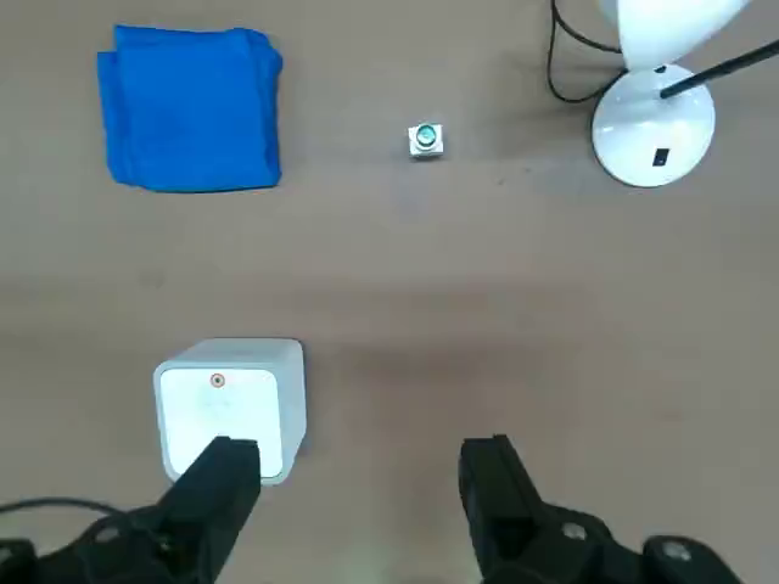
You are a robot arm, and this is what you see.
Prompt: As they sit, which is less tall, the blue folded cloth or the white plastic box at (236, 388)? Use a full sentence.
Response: Of the blue folded cloth and the white plastic box at (236, 388), the blue folded cloth is less tall.

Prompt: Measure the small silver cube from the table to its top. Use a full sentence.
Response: In this pose, the height of the small silver cube is 7.1 centimeters.

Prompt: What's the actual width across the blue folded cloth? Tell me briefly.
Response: Measured across, the blue folded cloth comes to 20.7 centimeters.

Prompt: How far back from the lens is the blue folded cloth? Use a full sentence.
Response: From the lens, the blue folded cloth is about 54.6 centimeters away.

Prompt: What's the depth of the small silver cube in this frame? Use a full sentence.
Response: The distance from the camera to the small silver cube is 51.0 centimeters.

